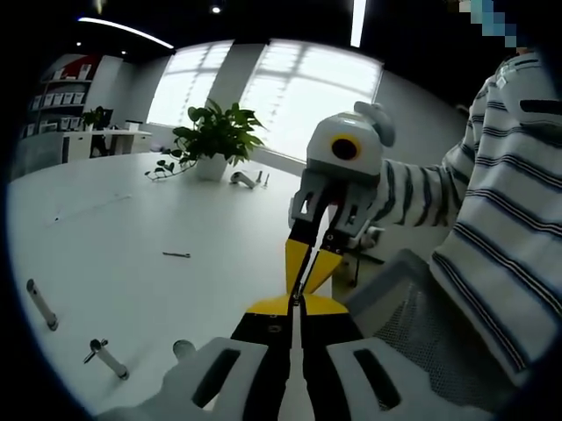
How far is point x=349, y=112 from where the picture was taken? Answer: 15.7cm
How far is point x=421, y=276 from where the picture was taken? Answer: 20.4cm
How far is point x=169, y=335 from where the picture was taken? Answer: 14.2cm
